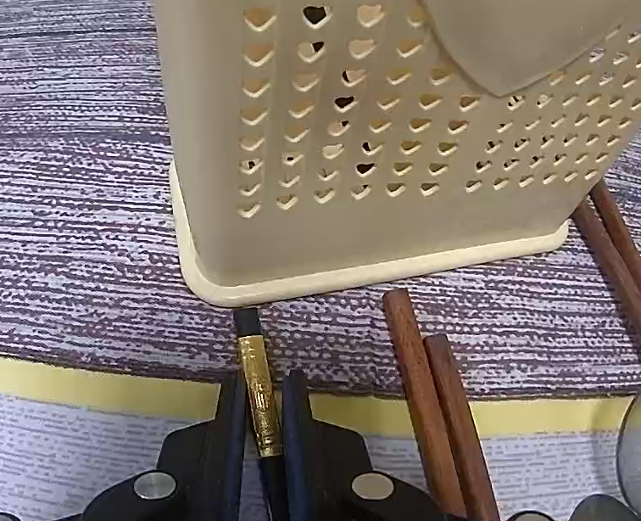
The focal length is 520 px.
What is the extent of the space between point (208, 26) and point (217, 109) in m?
0.018

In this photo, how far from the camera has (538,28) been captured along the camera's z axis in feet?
0.278

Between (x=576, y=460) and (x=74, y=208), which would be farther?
(x=74, y=208)

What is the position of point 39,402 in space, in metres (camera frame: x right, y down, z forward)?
(-0.072, 0.037, 0.118)

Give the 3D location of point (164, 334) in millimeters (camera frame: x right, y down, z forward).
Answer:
(-42, 20, 134)

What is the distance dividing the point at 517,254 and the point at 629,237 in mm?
54

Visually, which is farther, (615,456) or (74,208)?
(74,208)

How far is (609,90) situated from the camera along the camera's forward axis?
4.30 inches

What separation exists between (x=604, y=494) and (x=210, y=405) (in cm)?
11.5

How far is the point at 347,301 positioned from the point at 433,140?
0.057 meters

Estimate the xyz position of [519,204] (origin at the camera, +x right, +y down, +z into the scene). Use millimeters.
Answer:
(58, -16, 143)

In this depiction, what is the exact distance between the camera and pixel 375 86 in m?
0.091

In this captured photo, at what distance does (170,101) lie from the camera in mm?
90

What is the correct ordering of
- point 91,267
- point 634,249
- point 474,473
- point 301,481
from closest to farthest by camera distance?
point 301,481 → point 474,473 → point 91,267 → point 634,249

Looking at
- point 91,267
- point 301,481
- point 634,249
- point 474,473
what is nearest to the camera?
point 301,481

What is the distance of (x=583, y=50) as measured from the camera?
9.3 cm

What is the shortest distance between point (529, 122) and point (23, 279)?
144 millimetres

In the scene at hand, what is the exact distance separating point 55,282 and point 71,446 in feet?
0.163

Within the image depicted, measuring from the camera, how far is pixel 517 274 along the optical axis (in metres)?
0.162

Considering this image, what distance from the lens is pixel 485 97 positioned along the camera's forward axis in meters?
0.100

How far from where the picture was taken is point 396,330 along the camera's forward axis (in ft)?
0.458

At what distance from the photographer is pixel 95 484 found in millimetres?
109
